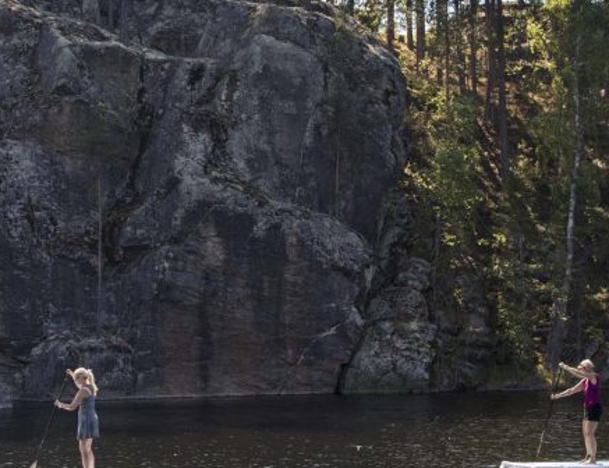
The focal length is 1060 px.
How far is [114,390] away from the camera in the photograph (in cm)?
5270

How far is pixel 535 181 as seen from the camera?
231 ft

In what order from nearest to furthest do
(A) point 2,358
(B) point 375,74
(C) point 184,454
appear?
(C) point 184,454 < (A) point 2,358 < (B) point 375,74

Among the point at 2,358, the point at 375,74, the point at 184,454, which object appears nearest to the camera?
the point at 184,454

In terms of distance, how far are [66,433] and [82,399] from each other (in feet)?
35.2

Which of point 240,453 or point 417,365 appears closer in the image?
point 240,453

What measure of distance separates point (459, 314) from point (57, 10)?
32.5 meters

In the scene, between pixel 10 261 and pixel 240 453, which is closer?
pixel 240 453

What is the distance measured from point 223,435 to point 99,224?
69.2ft

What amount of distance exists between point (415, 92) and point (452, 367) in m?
24.0

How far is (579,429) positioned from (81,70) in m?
34.5

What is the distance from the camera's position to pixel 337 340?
182 ft

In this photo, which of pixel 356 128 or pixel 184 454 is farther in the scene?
pixel 356 128

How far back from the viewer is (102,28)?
66095mm

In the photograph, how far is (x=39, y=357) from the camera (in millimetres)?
52887

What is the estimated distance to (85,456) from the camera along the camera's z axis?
2795 centimetres

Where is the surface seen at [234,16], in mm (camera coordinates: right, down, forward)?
(-4351, -13619, 66009)

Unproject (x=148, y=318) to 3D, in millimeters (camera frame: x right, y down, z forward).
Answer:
(-7996, 4322, 53989)

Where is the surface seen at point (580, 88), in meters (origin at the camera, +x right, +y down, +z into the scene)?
(16.09, -8.50, 62.55)

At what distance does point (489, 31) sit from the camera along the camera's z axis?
74747 mm

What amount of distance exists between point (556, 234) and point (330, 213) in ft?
42.9

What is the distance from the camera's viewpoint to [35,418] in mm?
43223

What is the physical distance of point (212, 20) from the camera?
67.3 metres
